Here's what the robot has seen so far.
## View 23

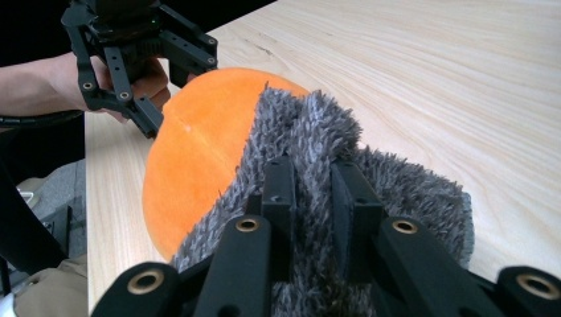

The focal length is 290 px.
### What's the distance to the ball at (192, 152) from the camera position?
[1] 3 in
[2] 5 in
2

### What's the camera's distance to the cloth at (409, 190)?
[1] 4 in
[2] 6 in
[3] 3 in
1

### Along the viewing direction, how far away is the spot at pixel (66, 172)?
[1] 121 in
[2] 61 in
2

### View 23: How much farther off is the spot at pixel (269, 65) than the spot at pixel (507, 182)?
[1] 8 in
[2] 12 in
1

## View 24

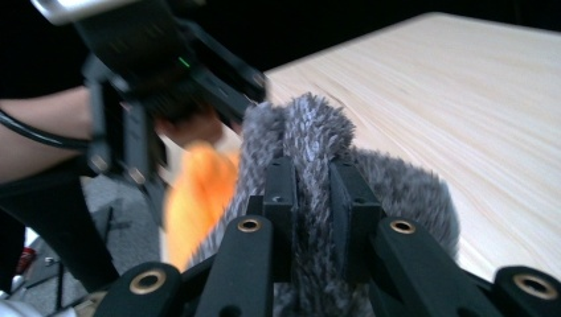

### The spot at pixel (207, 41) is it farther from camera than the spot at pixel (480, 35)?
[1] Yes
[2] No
2

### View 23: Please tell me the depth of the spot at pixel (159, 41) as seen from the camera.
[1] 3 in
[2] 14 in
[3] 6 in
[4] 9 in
4

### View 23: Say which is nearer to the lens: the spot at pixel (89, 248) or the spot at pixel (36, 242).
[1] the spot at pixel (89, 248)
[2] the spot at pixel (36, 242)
1

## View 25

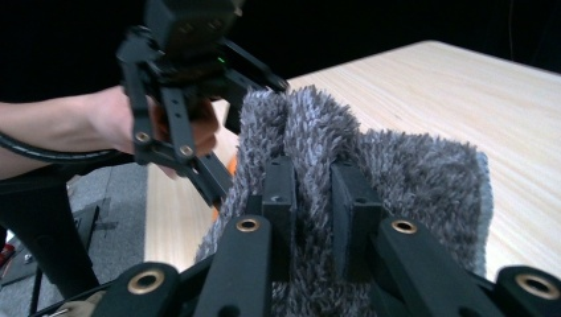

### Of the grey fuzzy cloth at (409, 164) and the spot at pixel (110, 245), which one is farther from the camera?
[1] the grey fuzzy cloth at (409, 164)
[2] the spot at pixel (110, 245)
2

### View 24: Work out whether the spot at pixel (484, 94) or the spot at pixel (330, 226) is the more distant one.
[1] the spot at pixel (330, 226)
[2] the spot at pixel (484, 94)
2

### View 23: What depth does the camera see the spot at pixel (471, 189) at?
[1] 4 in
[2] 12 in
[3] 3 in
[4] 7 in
4

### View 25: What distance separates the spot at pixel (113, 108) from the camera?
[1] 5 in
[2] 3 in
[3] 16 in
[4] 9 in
4

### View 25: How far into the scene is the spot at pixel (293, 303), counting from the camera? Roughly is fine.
3 in

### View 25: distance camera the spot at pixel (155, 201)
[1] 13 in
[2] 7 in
1

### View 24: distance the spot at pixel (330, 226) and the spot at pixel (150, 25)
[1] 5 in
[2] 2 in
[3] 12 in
1

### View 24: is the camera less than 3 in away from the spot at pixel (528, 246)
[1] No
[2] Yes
1

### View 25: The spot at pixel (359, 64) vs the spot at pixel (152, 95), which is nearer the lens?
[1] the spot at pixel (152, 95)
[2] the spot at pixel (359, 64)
1

